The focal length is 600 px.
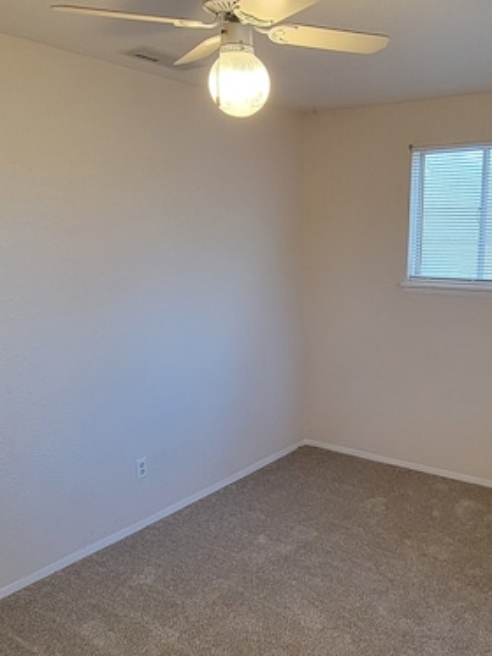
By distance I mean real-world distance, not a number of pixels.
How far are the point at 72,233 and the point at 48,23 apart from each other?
2.81 ft

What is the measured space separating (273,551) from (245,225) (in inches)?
76.7

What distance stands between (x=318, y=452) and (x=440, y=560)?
1.60 meters

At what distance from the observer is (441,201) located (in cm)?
365

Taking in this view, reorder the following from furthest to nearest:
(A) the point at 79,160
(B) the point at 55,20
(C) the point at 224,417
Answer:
(C) the point at 224,417
(A) the point at 79,160
(B) the point at 55,20

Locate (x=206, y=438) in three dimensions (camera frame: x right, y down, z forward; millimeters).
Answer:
(-215, 700, 3731)

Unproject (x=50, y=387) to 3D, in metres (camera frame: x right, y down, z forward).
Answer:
(-0.89, 0.30, 2.96)

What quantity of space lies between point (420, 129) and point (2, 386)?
2720 millimetres

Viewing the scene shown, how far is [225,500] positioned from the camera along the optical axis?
12.0 ft

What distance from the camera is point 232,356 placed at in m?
3.85

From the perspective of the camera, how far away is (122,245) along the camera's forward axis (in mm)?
3178

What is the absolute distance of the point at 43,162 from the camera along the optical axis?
2.86 meters

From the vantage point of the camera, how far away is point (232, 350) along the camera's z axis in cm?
384

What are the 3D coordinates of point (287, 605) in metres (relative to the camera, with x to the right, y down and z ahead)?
(0.19, 1.22, 2.54)

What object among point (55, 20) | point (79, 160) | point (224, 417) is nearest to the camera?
point (55, 20)

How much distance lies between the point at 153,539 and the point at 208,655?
102cm

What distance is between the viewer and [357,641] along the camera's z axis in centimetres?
227

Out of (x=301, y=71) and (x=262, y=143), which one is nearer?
(x=301, y=71)

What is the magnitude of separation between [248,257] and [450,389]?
1.54 m

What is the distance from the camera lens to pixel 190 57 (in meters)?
1.99

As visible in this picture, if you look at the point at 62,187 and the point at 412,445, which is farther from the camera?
the point at 412,445

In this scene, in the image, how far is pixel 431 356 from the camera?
12.3 ft

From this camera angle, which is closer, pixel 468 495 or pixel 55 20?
pixel 55 20
